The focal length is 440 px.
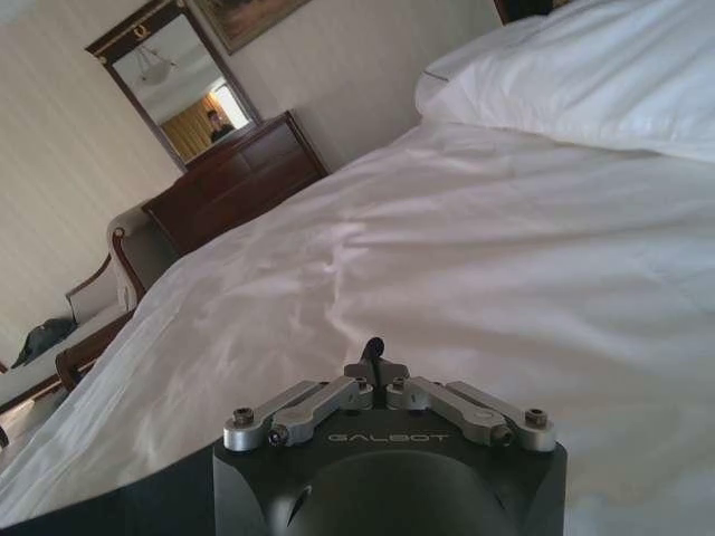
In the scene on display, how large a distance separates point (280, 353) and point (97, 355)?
1.355 metres

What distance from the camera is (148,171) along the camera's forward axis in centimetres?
324.1

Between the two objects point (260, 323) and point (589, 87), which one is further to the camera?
point (260, 323)

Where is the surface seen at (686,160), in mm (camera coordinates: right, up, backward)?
(292, 98, -380)

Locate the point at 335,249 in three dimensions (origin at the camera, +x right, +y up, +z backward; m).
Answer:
(-0.027, 0.035, -0.689)

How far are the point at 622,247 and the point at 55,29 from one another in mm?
3707

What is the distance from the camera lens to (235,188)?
9.385ft

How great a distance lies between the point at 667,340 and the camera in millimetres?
258

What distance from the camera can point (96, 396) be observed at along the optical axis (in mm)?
755

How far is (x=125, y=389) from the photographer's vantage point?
2.236 feet

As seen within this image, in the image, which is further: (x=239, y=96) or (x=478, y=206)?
(x=239, y=96)

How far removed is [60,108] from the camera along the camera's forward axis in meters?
3.050

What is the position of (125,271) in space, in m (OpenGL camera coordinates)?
(-1.428, -0.002, -2.734)

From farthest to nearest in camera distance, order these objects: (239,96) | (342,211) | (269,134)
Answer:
(239,96)
(269,134)
(342,211)

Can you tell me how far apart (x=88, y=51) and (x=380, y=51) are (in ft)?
6.391

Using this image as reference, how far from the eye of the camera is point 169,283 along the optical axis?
4.197ft

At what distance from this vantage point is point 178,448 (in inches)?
17.66

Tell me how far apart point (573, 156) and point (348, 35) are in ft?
9.548

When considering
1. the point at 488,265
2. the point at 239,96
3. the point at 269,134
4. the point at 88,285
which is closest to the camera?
the point at 488,265

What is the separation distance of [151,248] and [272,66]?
1.519 metres

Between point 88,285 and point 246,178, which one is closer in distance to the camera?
point 246,178

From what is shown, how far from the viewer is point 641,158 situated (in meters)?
0.426

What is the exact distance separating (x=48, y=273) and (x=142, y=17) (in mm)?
2086
